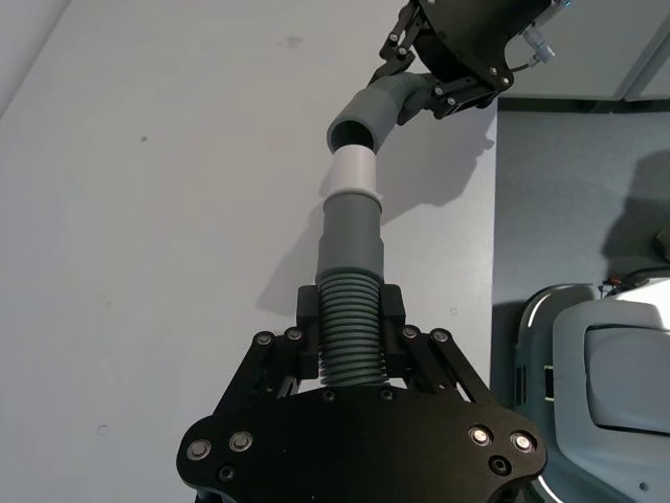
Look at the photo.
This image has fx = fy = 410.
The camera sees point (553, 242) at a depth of 1000 millimetres.
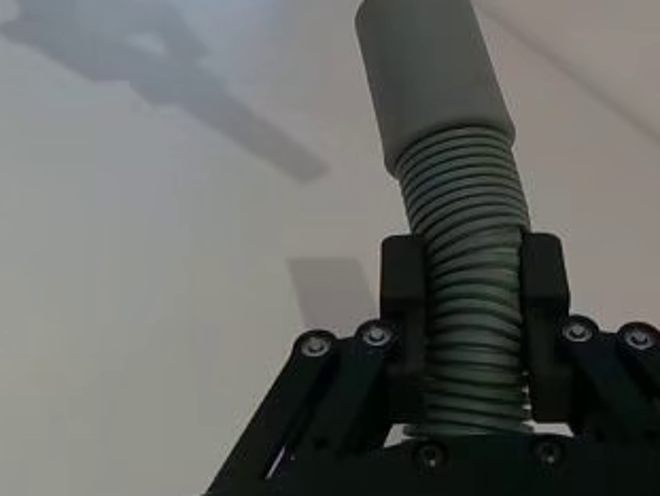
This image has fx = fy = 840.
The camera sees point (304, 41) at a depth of 541 millimetres.
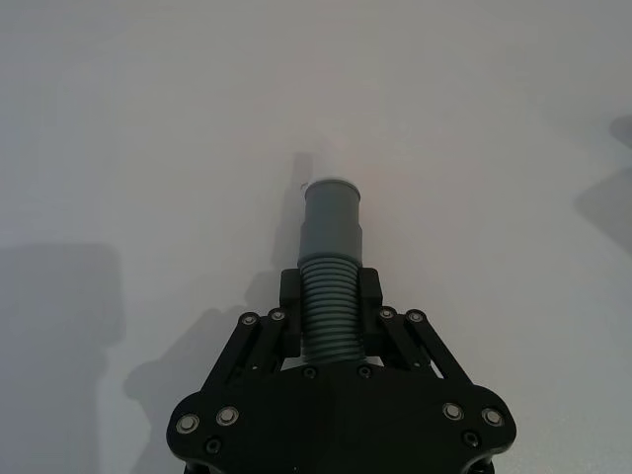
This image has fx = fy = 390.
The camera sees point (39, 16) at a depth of 225 millimetres.
